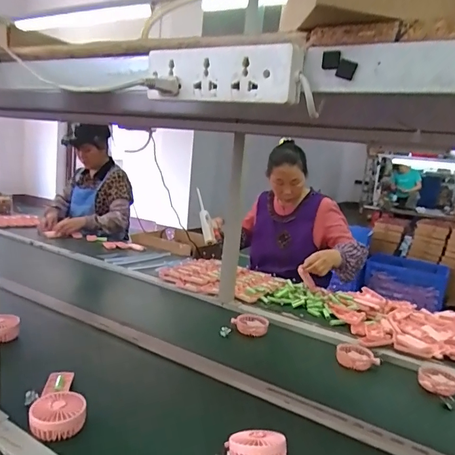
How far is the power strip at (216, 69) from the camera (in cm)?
39.8
